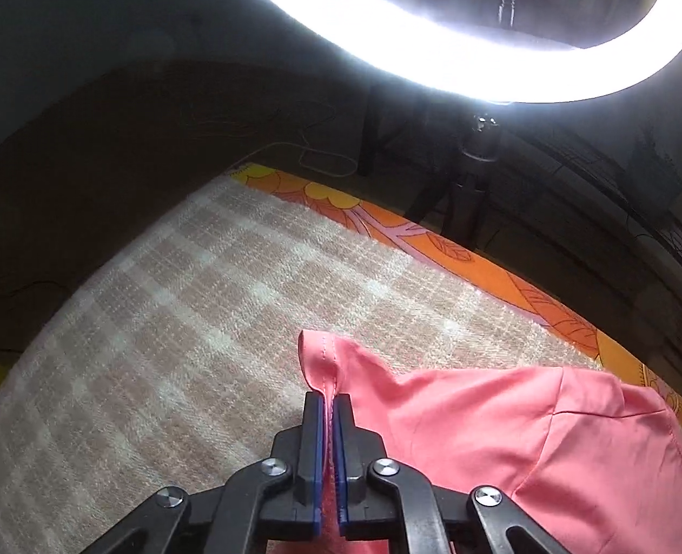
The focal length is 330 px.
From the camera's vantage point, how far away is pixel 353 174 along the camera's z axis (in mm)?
731

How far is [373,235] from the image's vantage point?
0.21 m

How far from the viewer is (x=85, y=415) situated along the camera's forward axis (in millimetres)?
124

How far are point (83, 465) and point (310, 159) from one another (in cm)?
73.7

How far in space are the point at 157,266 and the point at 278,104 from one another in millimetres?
902

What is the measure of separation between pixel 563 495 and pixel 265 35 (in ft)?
5.24

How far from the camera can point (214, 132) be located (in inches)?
31.31

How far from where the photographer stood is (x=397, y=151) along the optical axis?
2.588ft

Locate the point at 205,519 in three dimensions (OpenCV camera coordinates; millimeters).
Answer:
(-29, 53, 55)

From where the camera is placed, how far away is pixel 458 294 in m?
0.18

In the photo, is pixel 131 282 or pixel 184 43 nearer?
pixel 131 282

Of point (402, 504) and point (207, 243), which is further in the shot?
point (207, 243)

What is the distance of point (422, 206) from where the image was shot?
0.68m

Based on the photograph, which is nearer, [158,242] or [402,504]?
[402,504]

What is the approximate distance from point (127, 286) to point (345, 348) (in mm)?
138

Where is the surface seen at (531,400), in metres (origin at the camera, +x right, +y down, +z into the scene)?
(0.089, 0.053, 0.129)

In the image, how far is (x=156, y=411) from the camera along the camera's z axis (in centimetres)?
13.0

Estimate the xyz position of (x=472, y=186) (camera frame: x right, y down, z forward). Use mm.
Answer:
(85, -60, 200)

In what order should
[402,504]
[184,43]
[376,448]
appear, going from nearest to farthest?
[402,504]
[376,448]
[184,43]

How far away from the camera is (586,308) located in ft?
1.98

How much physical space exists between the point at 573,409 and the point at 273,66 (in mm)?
1436

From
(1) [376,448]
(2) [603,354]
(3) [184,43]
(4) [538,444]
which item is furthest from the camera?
(3) [184,43]

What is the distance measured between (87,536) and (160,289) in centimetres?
14.4
